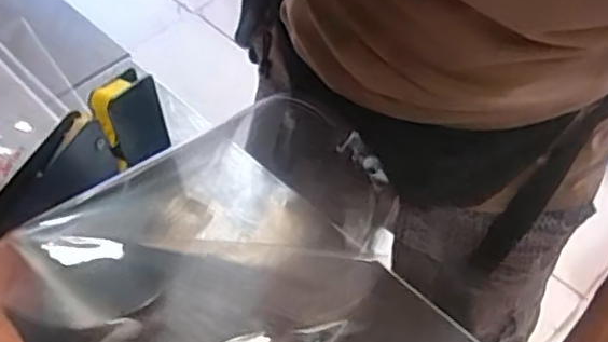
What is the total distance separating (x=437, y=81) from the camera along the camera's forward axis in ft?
1.306

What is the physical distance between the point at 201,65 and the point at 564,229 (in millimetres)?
1360

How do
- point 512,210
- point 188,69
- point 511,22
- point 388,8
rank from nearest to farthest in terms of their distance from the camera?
point 511,22
point 388,8
point 512,210
point 188,69

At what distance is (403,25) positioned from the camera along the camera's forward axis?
0.366 metres

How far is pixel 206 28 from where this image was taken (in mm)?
1814

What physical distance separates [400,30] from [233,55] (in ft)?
4.738

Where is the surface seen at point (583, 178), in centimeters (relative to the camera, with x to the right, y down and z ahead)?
(22.0, 0.6, 53.1)

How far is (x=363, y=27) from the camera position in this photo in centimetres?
38.1

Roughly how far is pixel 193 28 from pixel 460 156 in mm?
1445

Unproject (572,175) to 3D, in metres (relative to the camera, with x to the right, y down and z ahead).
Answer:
(0.209, 0.003, 0.527)

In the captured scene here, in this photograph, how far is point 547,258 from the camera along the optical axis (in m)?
0.602

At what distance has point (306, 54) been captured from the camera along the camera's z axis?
1.561 ft

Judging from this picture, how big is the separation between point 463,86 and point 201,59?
1476 mm

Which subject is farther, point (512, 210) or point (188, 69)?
point (188, 69)

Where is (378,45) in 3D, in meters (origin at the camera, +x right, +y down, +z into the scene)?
(0.043, -0.072, 0.388)

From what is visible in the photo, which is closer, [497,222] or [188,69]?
[497,222]

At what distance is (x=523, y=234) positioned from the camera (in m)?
0.563

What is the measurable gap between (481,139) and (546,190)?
9.4cm

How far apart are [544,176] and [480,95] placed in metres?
0.151

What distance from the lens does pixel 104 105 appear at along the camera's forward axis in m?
0.421

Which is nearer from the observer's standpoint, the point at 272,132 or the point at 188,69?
the point at 272,132

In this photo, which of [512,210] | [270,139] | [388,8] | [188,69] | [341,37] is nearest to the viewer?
[388,8]

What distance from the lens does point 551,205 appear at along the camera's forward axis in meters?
0.552
